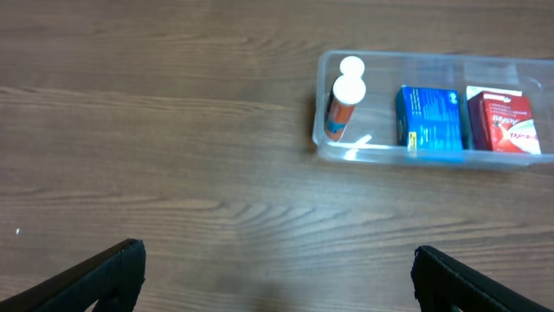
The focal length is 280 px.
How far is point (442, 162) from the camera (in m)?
0.395
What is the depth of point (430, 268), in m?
0.085
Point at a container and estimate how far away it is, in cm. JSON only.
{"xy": [396, 69], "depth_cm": 38.6}
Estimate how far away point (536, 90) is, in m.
0.393
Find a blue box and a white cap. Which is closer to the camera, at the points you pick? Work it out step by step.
Blue box: at (428, 109), depth ≈ 40.5 cm
White cap: at (352, 68), depth ≈ 33.3 cm
Depths: 33.3 < 40.5
Closer: white cap
